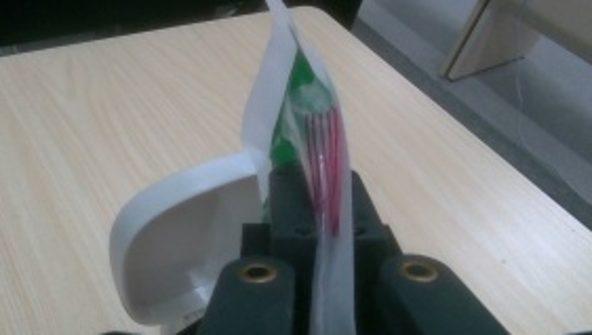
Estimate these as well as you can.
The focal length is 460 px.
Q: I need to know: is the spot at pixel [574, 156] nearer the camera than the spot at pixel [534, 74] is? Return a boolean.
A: true
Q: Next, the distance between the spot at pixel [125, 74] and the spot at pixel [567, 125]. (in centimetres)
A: Somewhere around 182.9 centimetres.
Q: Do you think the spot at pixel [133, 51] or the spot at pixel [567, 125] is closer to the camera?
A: the spot at pixel [133, 51]
